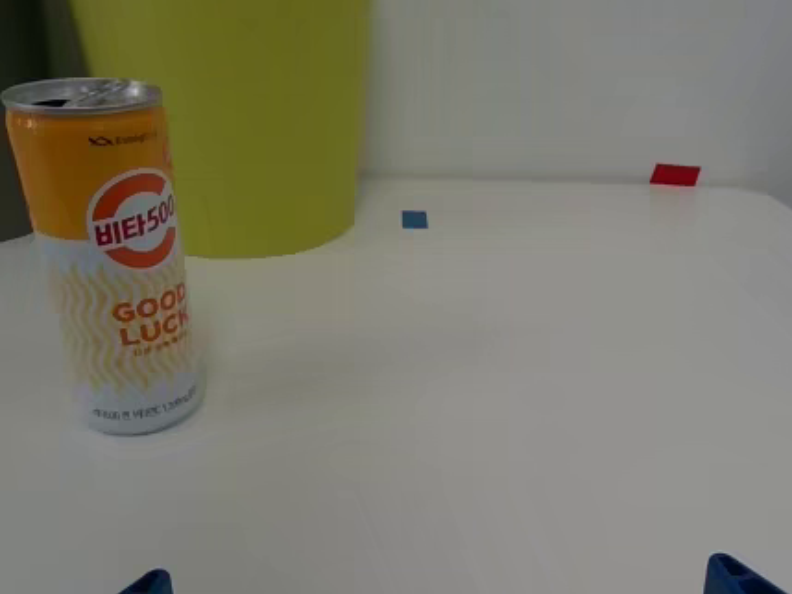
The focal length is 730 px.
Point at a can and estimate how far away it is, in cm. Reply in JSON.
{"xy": [96, 178], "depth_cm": 24.3}
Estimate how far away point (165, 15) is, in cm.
38.0
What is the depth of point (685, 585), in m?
0.25
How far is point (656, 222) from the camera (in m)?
0.57
